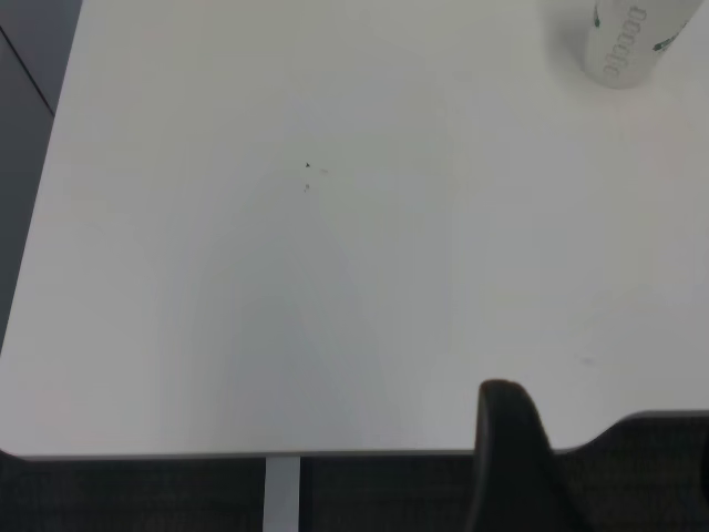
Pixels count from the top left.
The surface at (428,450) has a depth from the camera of 18.1 inches.
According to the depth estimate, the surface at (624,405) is 18.5 inches from the camera.
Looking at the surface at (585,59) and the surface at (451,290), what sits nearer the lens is the surface at (451,290).
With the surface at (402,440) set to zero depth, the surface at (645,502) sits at 32.7 inches.
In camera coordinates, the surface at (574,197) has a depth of 21.4 inches.
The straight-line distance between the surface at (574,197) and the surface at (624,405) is 6.6 inches.
